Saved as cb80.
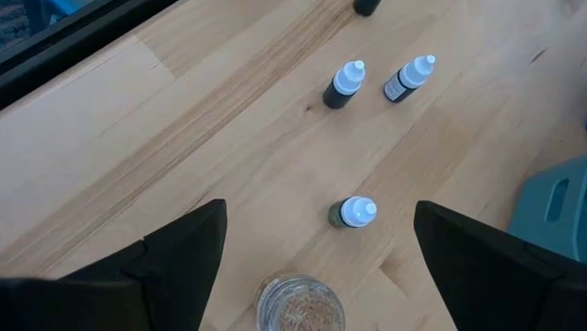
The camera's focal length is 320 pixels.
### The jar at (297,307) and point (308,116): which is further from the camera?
Point (308,116) is further away.

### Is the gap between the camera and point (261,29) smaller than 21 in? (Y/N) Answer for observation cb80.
Y

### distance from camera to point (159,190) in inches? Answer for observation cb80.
It's 7.8 in away.

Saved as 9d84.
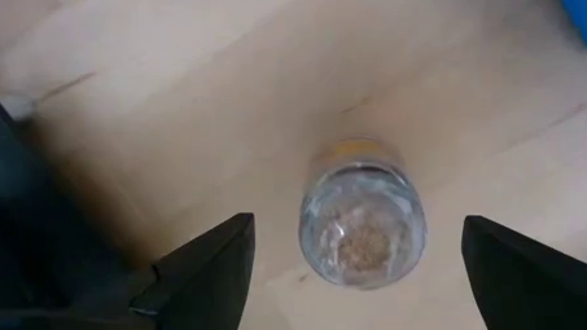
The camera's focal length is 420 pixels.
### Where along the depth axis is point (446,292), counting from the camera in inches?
7.3 in or so.

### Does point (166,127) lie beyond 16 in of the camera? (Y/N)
N

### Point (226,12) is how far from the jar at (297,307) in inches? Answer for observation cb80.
Around 8.2 in, point to point.

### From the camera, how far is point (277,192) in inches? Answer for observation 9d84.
Roughly 7.1 in from the viewpoint.

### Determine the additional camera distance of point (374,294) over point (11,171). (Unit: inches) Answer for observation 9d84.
Close to 1.0 in.

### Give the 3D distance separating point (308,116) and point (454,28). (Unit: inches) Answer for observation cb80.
The distance is about 6.5 in.

